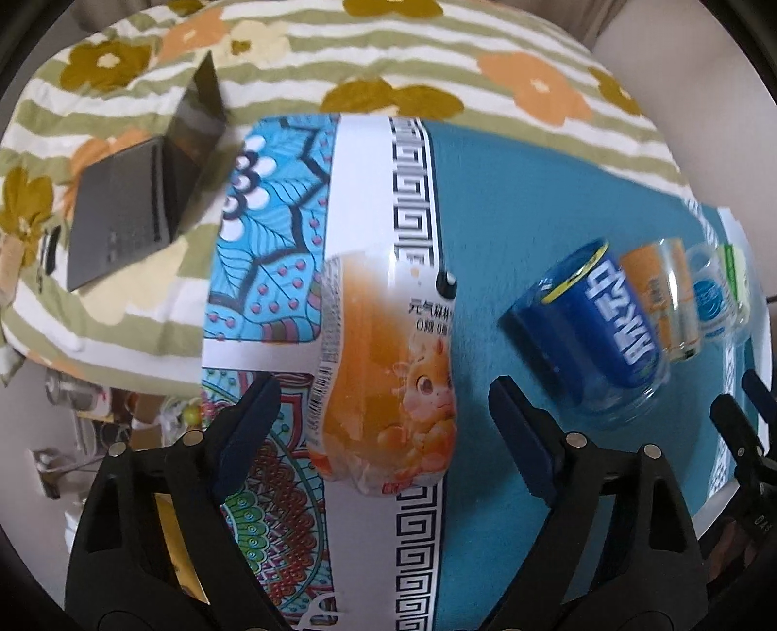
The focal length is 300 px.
How wide do my fingers need to spread to hold the orange cartoon-label cup at (381, 410)?
A: 145 millimeters
B: 253 millimeters
C: 83 millimeters
D: 48 millimeters
Answer:
D
